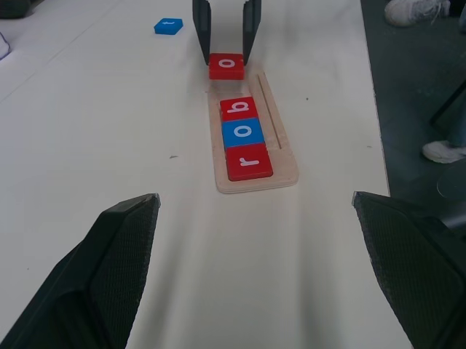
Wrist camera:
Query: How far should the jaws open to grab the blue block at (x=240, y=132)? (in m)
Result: 0.030 metres, roughly.
